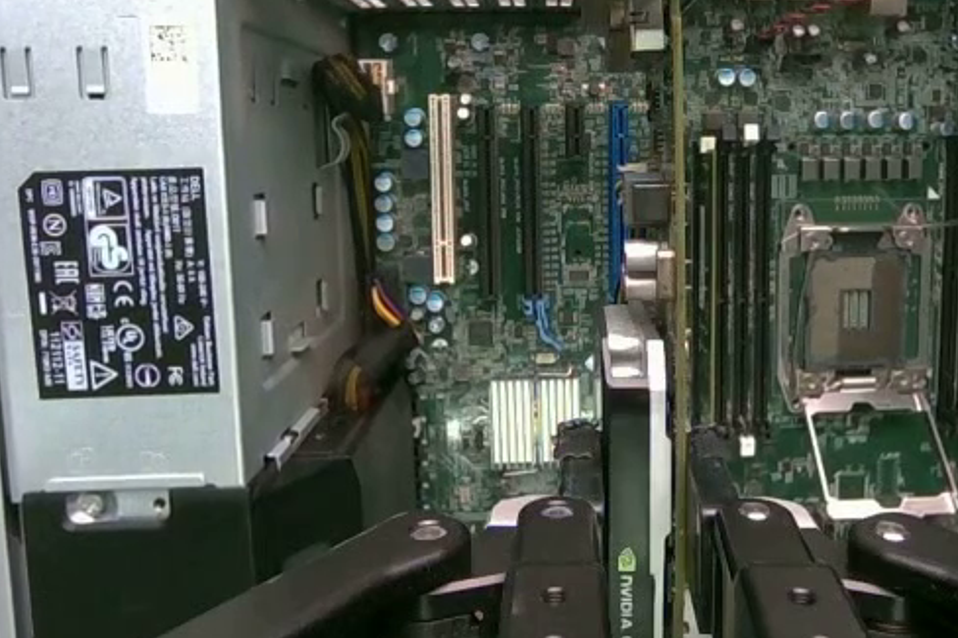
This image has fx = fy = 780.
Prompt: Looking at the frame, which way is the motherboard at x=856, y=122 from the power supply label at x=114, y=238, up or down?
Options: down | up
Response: up

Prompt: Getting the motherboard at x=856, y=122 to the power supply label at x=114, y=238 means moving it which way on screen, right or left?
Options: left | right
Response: left

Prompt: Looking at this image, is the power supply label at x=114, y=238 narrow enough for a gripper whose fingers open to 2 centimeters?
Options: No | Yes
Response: No

